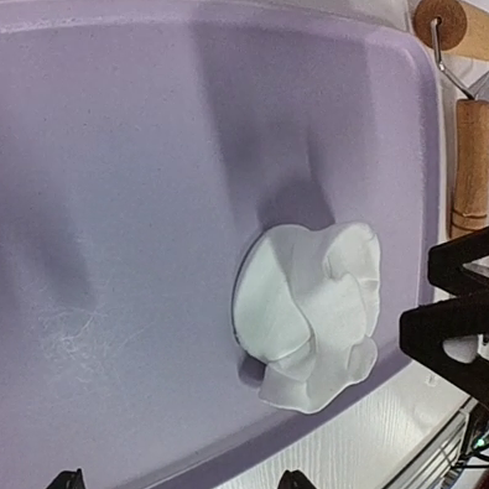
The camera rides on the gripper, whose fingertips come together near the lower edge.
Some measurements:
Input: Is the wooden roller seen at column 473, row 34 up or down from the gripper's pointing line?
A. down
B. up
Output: B. up
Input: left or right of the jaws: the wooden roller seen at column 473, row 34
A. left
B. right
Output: B. right
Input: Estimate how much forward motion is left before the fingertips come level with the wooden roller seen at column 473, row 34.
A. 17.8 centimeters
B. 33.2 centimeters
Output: A. 17.8 centimeters
